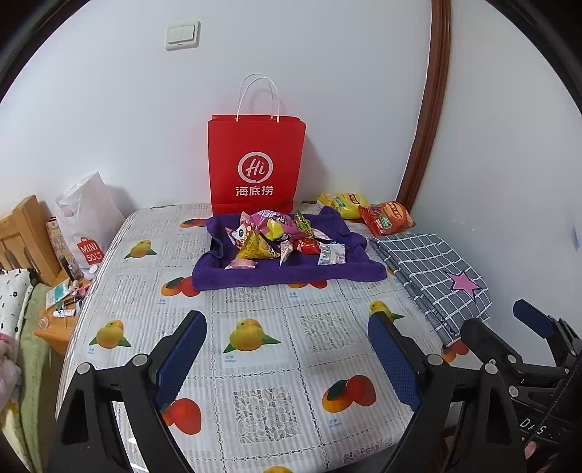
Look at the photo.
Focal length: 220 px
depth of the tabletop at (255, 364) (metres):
0.291
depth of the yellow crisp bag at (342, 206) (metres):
0.639
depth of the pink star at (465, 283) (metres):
0.429
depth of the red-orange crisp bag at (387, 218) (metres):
0.612
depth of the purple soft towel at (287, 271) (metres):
0.415
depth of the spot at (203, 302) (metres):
0.369
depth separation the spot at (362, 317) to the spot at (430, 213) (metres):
0.322
